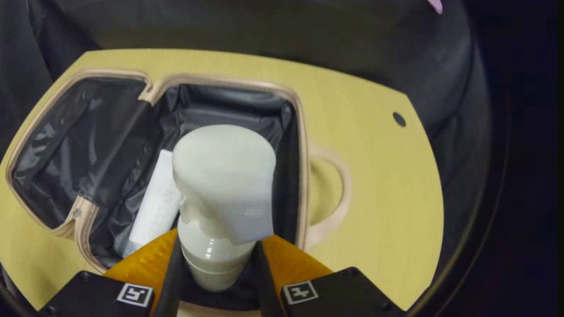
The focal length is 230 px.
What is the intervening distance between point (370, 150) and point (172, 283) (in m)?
0.391

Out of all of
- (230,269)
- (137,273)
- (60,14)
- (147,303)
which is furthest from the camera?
(60,14)

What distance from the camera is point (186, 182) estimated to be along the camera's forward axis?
7.5 cm

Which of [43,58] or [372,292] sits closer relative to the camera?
[372,292]

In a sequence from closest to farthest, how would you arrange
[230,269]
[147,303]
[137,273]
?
[147,303]
[137,273]
[230,269]

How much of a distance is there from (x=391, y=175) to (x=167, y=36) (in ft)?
2.007

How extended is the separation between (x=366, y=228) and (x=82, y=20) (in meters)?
0.781

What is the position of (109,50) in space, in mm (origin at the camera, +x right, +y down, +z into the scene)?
(-441, -338, 439)

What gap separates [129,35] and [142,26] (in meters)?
0.047

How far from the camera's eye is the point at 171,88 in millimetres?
300

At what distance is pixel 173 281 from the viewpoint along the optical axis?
82 mm

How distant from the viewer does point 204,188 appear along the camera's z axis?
75 millimetres

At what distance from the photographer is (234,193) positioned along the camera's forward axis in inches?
3.07

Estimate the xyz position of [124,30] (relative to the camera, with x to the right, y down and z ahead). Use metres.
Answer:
(-0.368, -0.370, 0.405)

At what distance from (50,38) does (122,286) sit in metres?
0.719

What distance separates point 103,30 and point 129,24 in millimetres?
74

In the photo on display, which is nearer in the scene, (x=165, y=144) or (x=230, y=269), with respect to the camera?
(x=230, y=269)

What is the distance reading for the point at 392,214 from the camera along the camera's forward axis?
33.6cm

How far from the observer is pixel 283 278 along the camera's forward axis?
91 millimetres

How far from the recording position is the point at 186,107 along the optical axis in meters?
0.332

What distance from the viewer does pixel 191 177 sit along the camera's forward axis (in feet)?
0.246

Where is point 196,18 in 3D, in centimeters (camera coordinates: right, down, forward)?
(-18.5, -39.7, 45.6)
